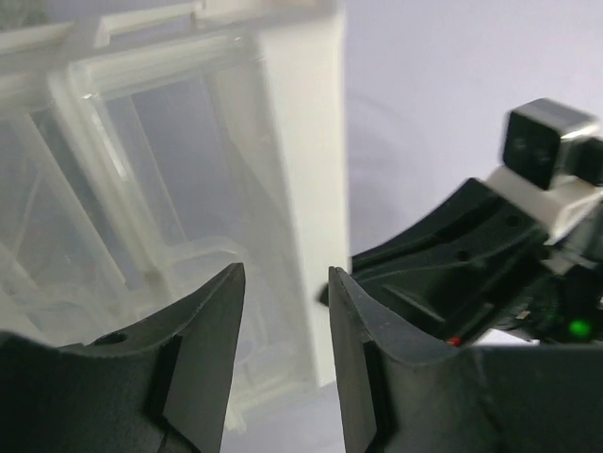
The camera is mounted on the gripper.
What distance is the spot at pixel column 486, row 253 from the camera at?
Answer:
203 mm
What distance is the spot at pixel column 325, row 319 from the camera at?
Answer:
202 mm
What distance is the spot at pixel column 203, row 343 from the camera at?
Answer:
89 mm
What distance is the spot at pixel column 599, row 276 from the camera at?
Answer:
260 mm
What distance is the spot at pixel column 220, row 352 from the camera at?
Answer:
108 mm
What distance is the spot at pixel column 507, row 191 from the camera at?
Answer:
229 mm
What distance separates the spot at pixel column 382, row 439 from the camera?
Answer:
64 mm
